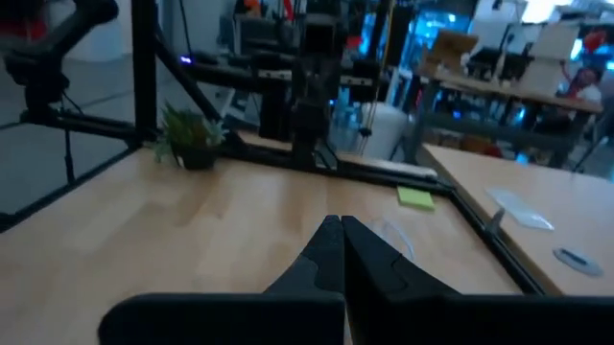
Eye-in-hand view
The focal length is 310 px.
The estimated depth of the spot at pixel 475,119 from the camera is 2.62 meters.
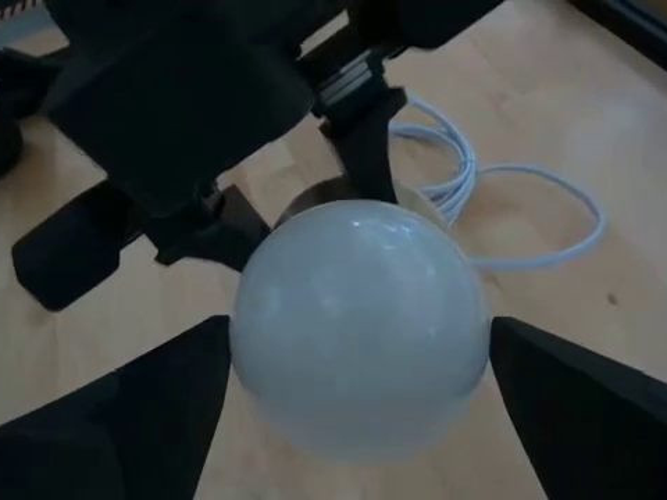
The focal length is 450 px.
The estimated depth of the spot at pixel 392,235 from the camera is 0.10 meters.
